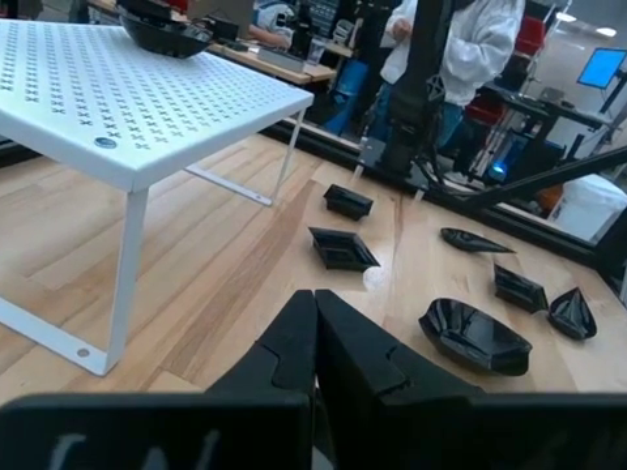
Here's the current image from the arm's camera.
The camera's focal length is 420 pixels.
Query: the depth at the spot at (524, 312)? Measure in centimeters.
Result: 51.0 cm
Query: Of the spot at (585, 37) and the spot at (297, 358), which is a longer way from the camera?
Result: The spot at (585, 37)
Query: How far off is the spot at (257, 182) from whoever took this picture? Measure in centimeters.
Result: 57.3 cm
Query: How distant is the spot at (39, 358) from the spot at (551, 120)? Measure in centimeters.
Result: 391.6 cm
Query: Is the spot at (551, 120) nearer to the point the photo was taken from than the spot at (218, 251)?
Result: Nope
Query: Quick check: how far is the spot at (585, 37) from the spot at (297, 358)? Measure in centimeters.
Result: 453.9 cm
